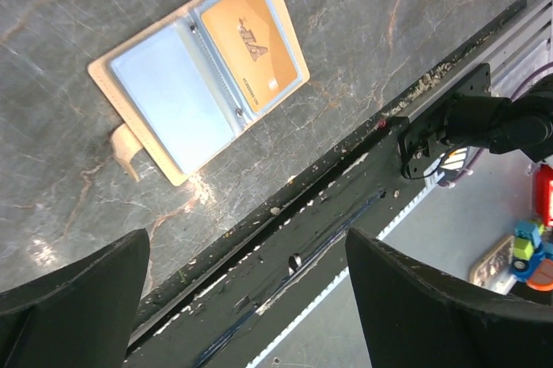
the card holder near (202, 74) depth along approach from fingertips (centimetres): 15.0
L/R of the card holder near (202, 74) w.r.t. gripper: left
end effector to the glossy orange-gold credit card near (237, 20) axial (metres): 0.184
